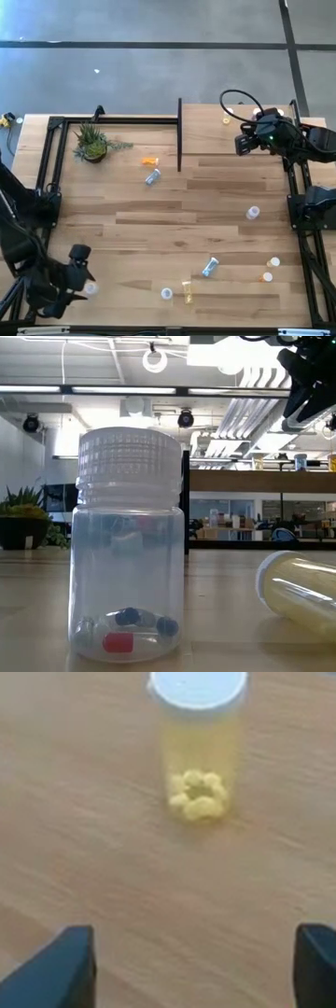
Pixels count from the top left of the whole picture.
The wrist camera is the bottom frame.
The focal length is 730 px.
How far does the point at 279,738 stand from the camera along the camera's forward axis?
264 mm

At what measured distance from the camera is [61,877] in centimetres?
23.8

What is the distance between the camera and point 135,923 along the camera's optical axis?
228 mm

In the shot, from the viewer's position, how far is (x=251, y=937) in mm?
224

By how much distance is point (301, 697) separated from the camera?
274mm

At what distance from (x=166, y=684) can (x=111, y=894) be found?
73mm

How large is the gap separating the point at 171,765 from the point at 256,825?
0.124 ft

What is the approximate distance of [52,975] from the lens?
85 millimetres

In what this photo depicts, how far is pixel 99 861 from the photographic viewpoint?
241mm

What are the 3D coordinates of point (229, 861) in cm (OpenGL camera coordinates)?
(2.0, -0.7, -23.9)

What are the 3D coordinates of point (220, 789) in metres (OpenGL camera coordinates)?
(0.017, 0.017, -0.240)

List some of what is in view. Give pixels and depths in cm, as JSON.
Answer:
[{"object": "yellow bottle", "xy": [195, 728], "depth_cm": 20.2}]

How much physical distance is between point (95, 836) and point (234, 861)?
0.05 metres

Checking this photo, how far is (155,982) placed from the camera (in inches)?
8.59
